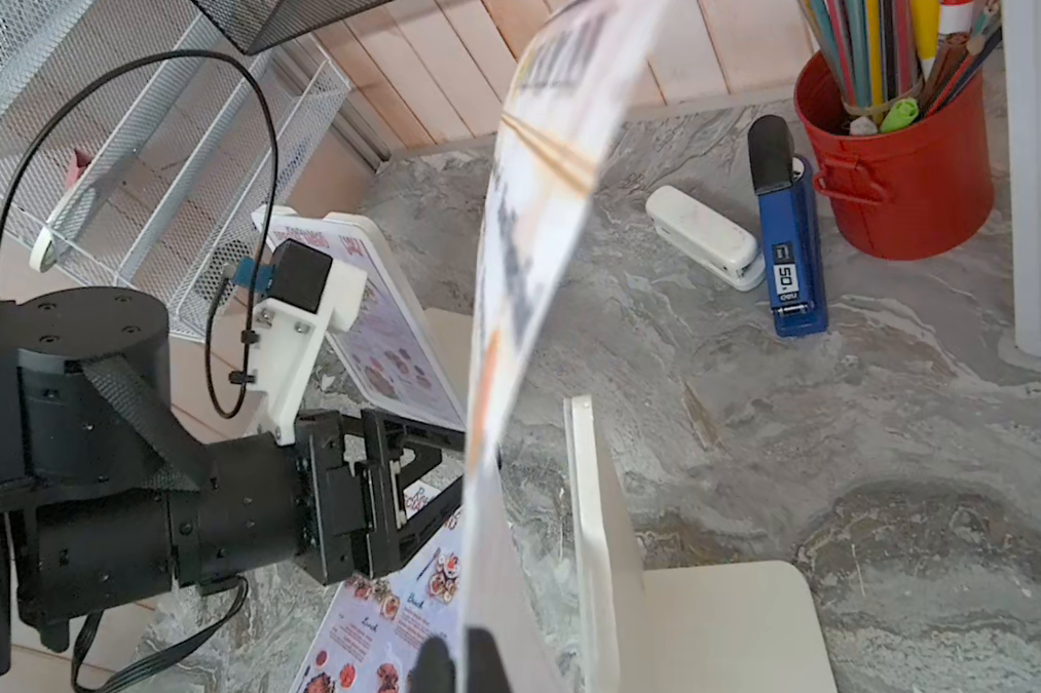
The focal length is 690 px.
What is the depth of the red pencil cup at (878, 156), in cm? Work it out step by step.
Actual size ~ 9.9 cm
Endpoints: (815, 163), (988, 145)
Size in pixels = sqrt((988 - 815)**2 + (163 - 145)**2) = 174 px
Depth = focal length * actual size / size in pixels = 690 * 9.9 / 174 = 39.3 cm
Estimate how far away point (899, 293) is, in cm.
45.8
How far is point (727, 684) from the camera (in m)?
0.40
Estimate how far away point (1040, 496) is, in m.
0.36
